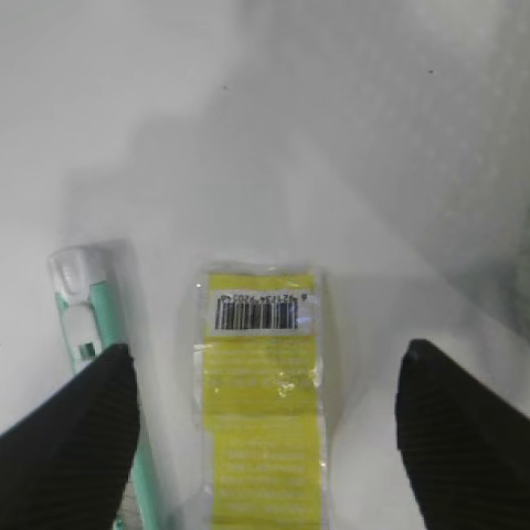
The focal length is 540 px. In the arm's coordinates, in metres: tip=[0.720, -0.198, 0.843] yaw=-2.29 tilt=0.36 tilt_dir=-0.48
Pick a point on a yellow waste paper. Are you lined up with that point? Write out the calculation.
Yellow waste paper: pixel (261, 410)
Going straight down, the gripper lands at: (272, 319)
Gap right in the image ~ -0.004 m
Gap up in the image ~ -0.025 m
Image right, in the arm's axes = (cos(yaw), sin(yaw)) = (cos(-2.29), sin(-2.29)) = (-0.659, -0.752)
Image up, in the arm's axes = (-sin(yaw), cos(yaw)) = (0.752, -0.659)
Move = gap right * image right + gap up * image up = -0.004 * (-0.659, -0.752) + (-0.025) * (0.752, -0.659) = (-0.016, 0.019) m
Goal = tip + move = (0.720, -0.198) + (-0.016, 0.019) = (0.704, -0.179) m
Distance to move = sqrt((-0.016)**2 + 0.019**2) = 0.025 m
Lined up (within 0.02 m)? 0.025 >= 0.02, so no
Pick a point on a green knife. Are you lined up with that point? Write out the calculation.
Green knife: pixel (91, 320)
Going straight down, the gripper lands at: (272, 319)
Gap right in the image ~ -0.055 m
Gap up in the image ~ 0.000 m
Image right, in the arm's axes = (cos(yaw), sin(yaw)) = (cos(-2.29), sin(-2.29)) = (-0.659, -0.752)
Image up, in the arm's axes = (-sin(yaw), cos(yaw)) = (0.752, -0.659)
Move = gap right * image right + gap up * image up = -0.055 * (-0.659, -0.752) + 0.000 * (0.752, -0.659) = (0.036, 0.041) m
Goal = tip + move = (0.720, -0.198) + (0.036, 0.041) = (0.756, -0.157) m
Distance to move = sqrt(0.036**2 + 0.041**2) = 0.055 m
Lined up (within 0.02 m)? 0.055 >= 0.02, so no
